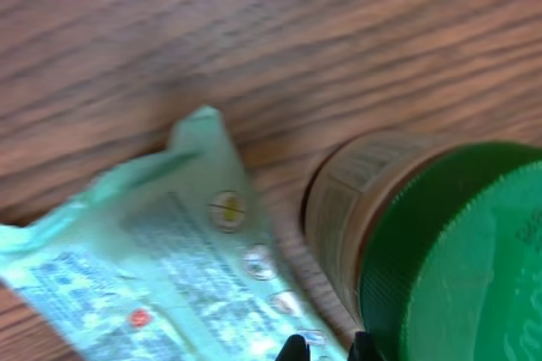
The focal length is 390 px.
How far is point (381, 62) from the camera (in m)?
0.142
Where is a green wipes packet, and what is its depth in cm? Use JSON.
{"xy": [149, 271], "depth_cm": 11.8}
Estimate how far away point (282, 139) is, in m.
0.140
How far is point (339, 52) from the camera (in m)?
0.138
